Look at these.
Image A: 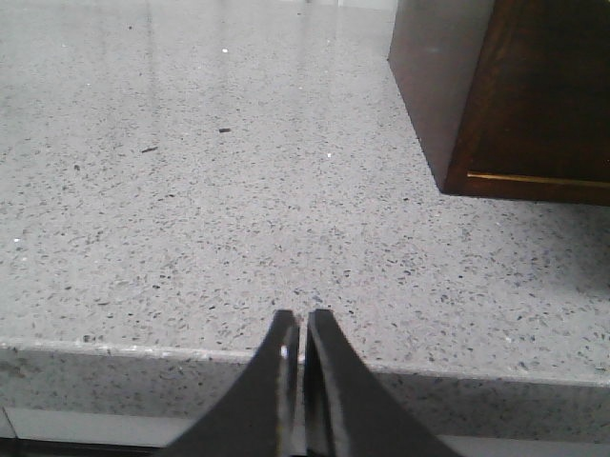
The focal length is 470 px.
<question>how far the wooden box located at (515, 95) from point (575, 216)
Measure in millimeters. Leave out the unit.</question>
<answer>80</answer>
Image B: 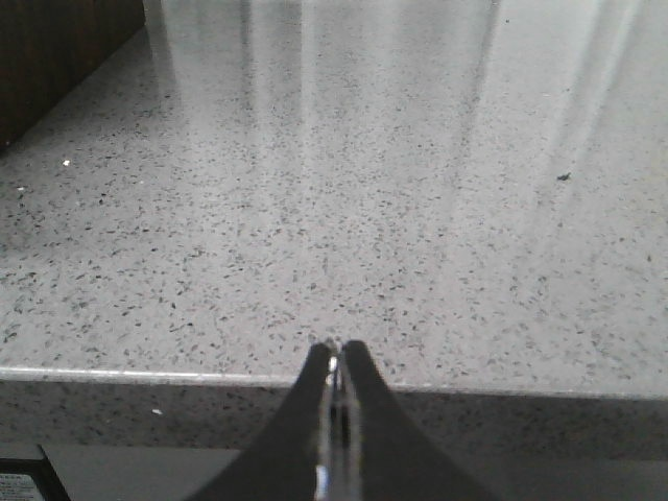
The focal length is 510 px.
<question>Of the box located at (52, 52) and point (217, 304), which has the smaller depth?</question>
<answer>point (217, 304)</answer>
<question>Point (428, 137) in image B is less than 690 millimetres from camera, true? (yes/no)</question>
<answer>Yes.</answer>
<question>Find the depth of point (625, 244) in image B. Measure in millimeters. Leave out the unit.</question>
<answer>227</answer>
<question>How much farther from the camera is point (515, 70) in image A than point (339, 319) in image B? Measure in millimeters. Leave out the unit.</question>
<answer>43</answer>
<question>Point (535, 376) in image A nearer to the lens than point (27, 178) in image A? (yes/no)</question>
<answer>Yes.</answer>
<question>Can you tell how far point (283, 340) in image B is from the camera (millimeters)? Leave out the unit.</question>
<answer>174</answer>
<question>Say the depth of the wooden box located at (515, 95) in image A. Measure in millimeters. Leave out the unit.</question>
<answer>233</answer>
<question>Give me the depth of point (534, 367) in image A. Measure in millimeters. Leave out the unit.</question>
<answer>175</answer>
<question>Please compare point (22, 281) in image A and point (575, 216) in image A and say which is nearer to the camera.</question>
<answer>point (22, 281) in image A</answer>
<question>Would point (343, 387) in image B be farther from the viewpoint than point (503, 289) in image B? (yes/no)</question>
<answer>No.</answer>
